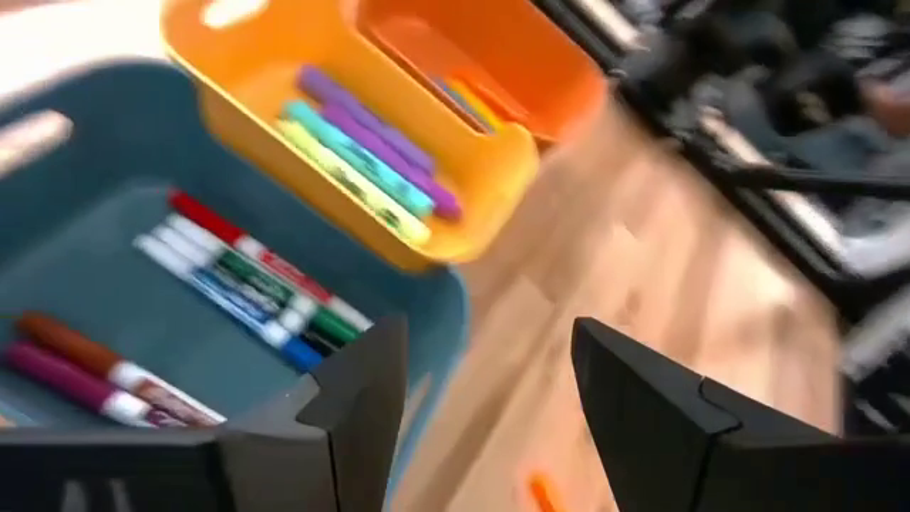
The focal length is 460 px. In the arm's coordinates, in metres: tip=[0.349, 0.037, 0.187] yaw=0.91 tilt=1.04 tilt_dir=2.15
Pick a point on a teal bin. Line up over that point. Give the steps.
Teal bin: at (83, 196)
Going straight down, the gripper lands at: (309, 472)
Offset right in the image ~ -0.147 m
Offset up in the image ~ 0.121 m
Image right, in the arm's axes = (cos(yaw), sin(yaw)) = (cos(0.91), sin(0.91)) = (0.614, 0.790)
Image up, in the arm's axes = (-sin(yaw), cos(yaw)) = (-0.790, 0.614)
Move = offset right * image right + offset up * image up = -0.147 * (0.614, 0.790) + 0.121 * (-0.790, 0.614) = (-0.186, -0.042) m
New position = tip + move = (0.349, 0.037) + (-0.186, -0.042) = (0.163, -0.005) m
Length of the move = sqrt((-0.186)**2 + (-0.042)**2) = 0.191 m
Lined up before the move (within 0.02 m)? 0.191 >= 0.02, so no
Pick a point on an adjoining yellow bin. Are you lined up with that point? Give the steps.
Adjoining yellow bin: at (245, 57)
Going straight down, the gripper lands at: (309, 472)
Offset right in the image ~ -0.100 m
Offset up in the image ~ 0.243 m
Image right, in the arm's axes = (cos(yaw), sin(yaw)) = (cos(0.91), sin(0.91)) = (0.614, 0.790)
Image up, in the arm's axes = (-sin(yaw), cos(yaw)) = (-0.790, 0.614)
Move = offset right * image right + offset up * image up = -0.100 * (0.614, 0.790) + 0.243 * (-0.790, 0.614) = (-0.253, 0.070) m
New position = tip + move = (0.349, 0.037) + (-0.253, 0.070) = (0.096, 0.107) m
Length of the move = sqrt((-0.253)**2 + 0.070**2) = 0.263 m
Lined up (within 0.02 m)? 0.263 >= 0.02, so no
